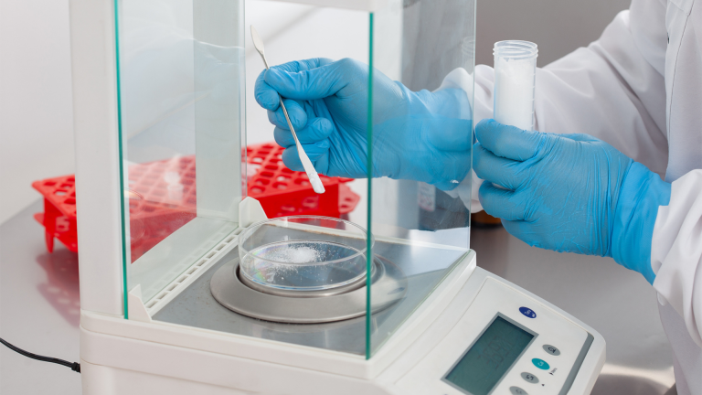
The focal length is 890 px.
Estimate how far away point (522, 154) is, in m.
0.681
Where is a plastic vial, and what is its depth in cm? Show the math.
Position in the image: (515, 82)
Edges: (515, 40), (515, 125)
Span in the image = 125 − 40 = 85 px
True span ≈ 6.2 cm
Depth = focal length × true span ÷ span in the image = 890 × 6.2 ÷ 85 = 64.9 cm
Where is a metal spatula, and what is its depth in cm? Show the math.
Position in the image: (290, 125)
Edges: (251, 25), (319, 193)
Span in the image = √((319 − 251)² + (193 − 25)²) = 181 px
True span ≈ 13.0 cm
Depth = focal length × true span ÷ span in the image = 890 × 13.0 ÷ 181 = 63.9 cm
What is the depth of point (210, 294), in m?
0.603
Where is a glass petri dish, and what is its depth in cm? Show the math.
Position in the image: (303, 253)
Edges: (239, 253), (365, 252)
Span in the image = √((365 − 239)² + (253 − 252)²) = 126 px
True span ≈ 9.2 cm
Depth = focal length × true span ÷ span in the image = 890 × 9.2 ÷ 126 = 65.0 cm
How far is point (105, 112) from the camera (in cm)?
53.0
